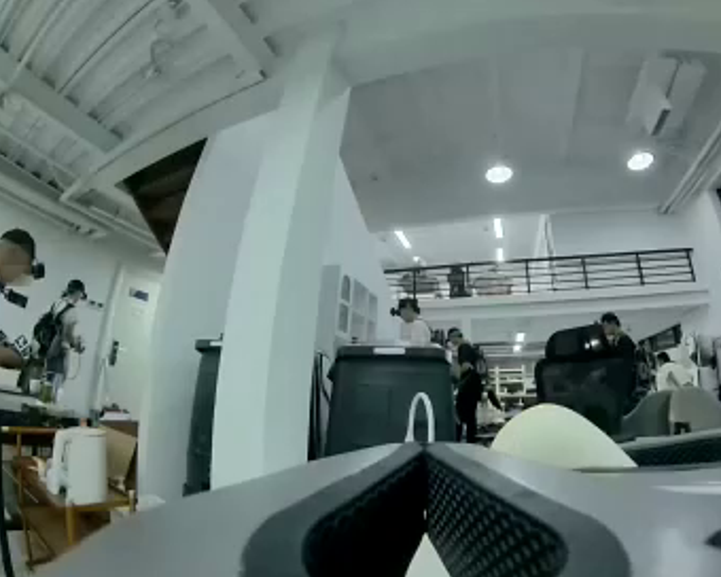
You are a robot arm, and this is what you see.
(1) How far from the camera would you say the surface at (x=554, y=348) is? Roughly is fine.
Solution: About 1.4 m
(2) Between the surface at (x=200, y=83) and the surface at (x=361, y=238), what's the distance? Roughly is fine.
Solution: About 2.4 m
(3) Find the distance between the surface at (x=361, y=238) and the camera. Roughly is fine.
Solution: About 3.8 m
